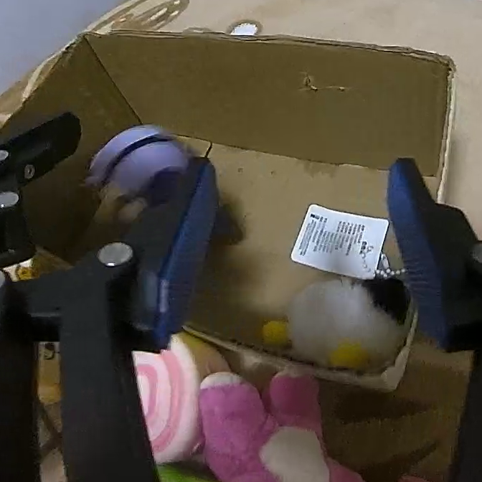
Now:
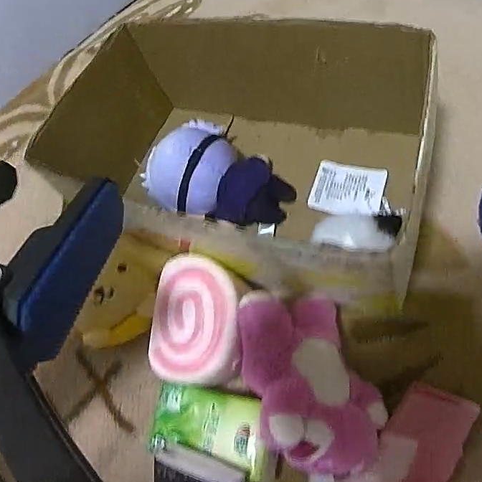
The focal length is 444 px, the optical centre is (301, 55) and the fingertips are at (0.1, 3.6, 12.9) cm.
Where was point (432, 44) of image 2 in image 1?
[449, 74]
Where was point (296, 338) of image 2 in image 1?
[268, 428]
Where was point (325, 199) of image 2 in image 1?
[312, 251]
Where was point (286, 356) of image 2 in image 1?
[254, 448]
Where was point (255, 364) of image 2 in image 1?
[218, 454]
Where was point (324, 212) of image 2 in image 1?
[310, 269]
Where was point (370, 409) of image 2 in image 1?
out of view
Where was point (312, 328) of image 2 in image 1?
[288, 414]
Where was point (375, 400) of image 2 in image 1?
out of view
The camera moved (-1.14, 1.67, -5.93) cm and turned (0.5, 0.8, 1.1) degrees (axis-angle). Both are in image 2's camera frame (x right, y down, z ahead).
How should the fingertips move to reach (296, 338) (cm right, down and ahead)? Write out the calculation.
Match in image 1: (268, 428)
Lens distortion: too large to triangulate
Estimated depth ≈ 20.4 cm
Right of the camera ≈ -0.3 cm
Down from the camera ≈ 15.3 cm
From the fingertips = (right, down, depth) - fingertips = (-0.3, 15.3, 20.4) - (0.1, 3.6, 12.9) = (-0.4, 11.7, 7.5) cm
Is that point where the fingertips would close? no
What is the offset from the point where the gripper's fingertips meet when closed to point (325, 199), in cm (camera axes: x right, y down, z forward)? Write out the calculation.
Match in image 1: (312, 251)
Lens distortion: too large to triangulate
Estimated depth ≈ 30.6 cm
Right of the camera ≈ 1.7 cm
Down from the camera ≈ 10.3 cm
From the fingertips = (right, down, depth) - fingertips = (1.7, 10.3, 30.6) - (0.1, 3.6, 12.9) = (1.6, 6.7, 17.7) cm
Is that point where the fingertips would close? no
